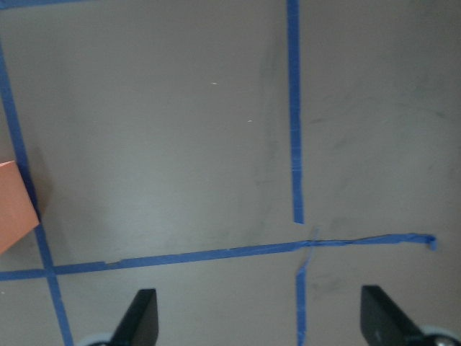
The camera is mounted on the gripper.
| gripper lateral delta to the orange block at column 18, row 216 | 19.5 centimetres to the left |
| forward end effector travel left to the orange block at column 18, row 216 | 12.2 centimetres |
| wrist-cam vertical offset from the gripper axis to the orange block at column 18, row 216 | 0.9 centimetres up |
